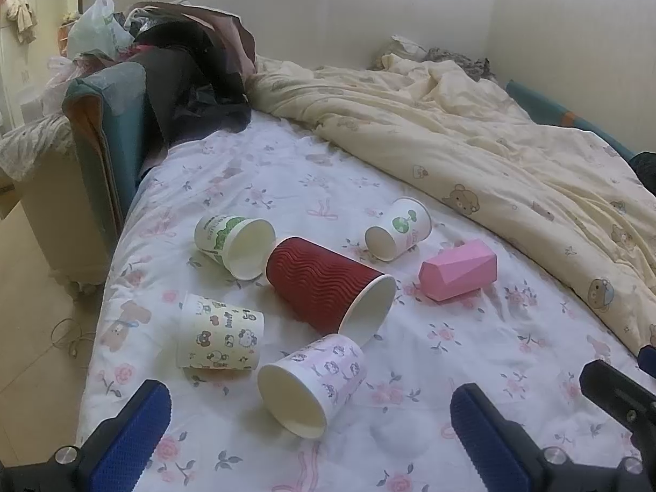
Question: in the picture, is the cream cartoon-print cup seen at (306,387) down or up relative to the large red ribbed cup seen at (339,295)? Return JSON.
Answer: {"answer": "down"}

Question: is the large red ribbed cup seen at (339,295) less than 40mm across
Return JSON.
Answer: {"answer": false}

